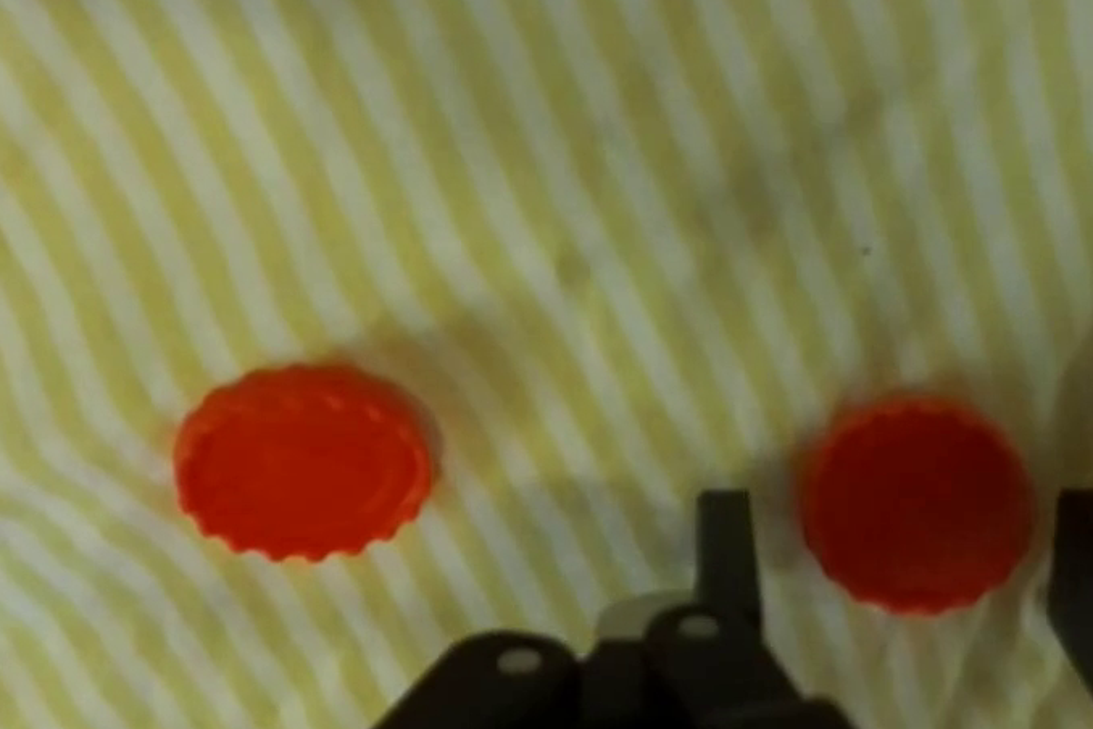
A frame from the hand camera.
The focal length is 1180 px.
depth reading for the orange-red chip near (x=302, y=445) (mm): 147
the orange-red chip near (x=302, y=445) width, estimated (mm): 32
